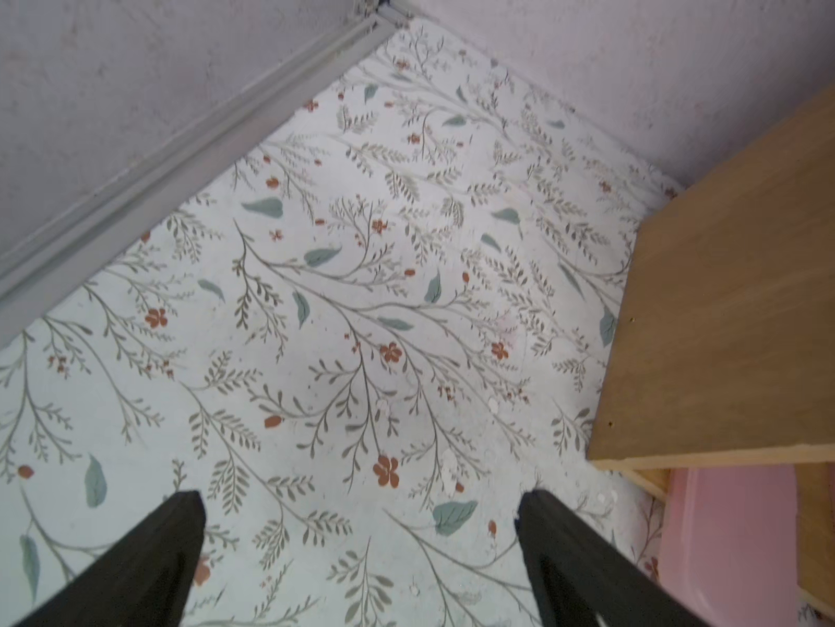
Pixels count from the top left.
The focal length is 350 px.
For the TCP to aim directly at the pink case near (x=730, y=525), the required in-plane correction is 0.242 meters right and 0.139 meters down.
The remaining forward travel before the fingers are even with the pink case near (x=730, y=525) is 0.086 meters.
